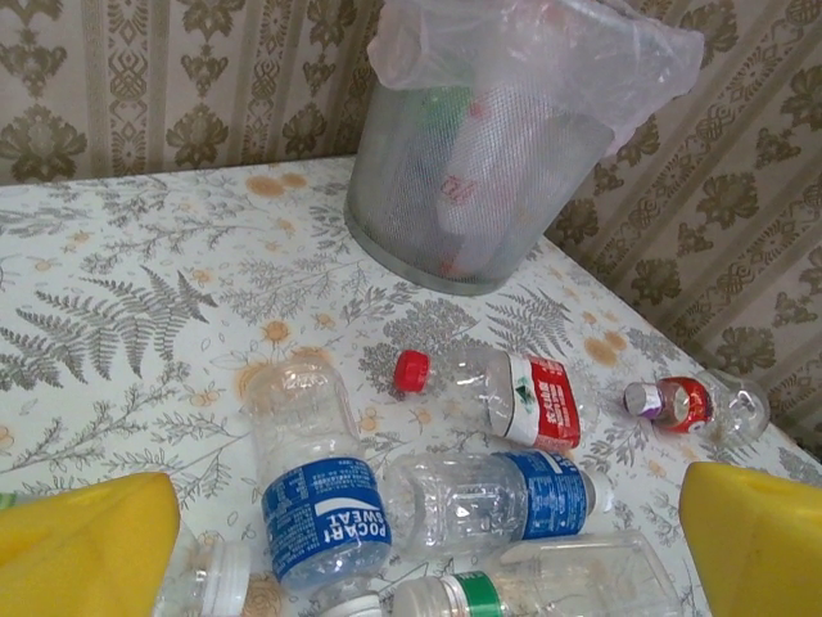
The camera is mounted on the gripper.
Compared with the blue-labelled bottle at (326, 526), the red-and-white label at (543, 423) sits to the right in the photo.
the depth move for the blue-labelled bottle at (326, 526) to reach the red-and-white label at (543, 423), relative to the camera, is farther
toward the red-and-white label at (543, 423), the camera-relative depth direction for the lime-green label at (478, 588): farther
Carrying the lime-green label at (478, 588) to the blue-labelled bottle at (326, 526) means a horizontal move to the left in the frame.
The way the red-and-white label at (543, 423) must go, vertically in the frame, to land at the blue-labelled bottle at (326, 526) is down.
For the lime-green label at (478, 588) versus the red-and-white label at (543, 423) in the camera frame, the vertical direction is down.
